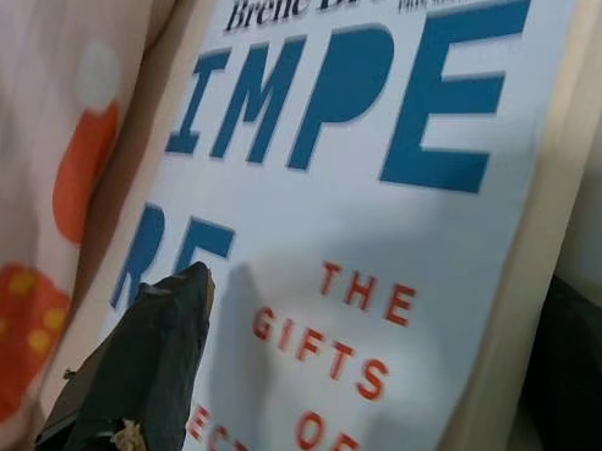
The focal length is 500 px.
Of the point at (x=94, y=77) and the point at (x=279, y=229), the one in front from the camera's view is the point at (x=279, y=229).
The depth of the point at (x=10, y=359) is 201 millimetres.
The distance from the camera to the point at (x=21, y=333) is 203 millimetres.
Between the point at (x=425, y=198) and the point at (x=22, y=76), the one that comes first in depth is the point at (x=425, y=198).
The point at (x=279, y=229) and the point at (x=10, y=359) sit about 146 millimetres from each other.
